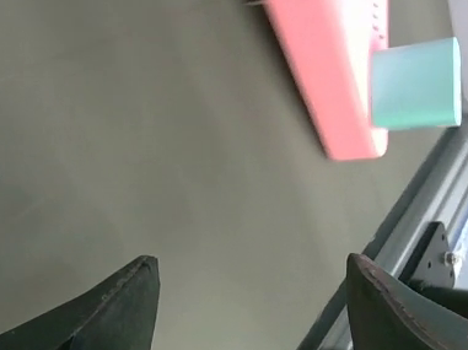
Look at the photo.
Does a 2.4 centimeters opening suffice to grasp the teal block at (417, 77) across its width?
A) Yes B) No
B)
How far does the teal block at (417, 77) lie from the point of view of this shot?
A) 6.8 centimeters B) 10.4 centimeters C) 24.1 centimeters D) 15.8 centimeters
C)
